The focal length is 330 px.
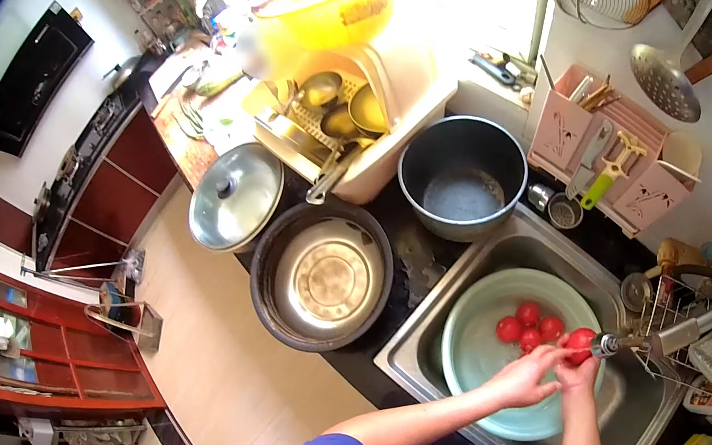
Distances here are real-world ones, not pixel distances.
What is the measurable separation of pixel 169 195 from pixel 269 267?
181.5 centimetres

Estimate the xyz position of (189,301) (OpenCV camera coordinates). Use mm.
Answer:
(-1090, 459, 1835)

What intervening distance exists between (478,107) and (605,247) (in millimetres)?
406

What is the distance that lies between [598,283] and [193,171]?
3.710 ft

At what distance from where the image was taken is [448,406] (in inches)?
13.06

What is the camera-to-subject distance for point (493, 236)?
62.6 cm

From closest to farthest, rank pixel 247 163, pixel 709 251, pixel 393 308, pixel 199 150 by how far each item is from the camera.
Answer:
pixel 709 251 → pixel 393 308 → pixel 247 163 → pixel 199 150

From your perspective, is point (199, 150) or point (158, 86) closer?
point (199, 150)

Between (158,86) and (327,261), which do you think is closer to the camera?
(327,261)

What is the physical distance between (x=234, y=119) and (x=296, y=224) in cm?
41.8

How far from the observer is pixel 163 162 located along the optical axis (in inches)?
71.82

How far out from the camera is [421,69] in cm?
51.5

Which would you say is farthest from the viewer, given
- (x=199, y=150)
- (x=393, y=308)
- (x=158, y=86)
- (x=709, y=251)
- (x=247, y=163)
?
(x=158, y=86)

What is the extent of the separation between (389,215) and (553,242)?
36.2 cm

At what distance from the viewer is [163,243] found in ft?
6.785

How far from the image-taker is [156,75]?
4.546 feet

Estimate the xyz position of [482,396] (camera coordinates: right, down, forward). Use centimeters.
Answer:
(14.8, 21.4, 33.4)

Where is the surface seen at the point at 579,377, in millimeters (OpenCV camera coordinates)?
(356, 253, 390)

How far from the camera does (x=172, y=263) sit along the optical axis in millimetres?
1955

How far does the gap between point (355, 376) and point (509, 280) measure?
443 mm

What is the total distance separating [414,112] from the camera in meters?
0.565

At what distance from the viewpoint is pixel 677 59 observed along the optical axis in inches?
6.62
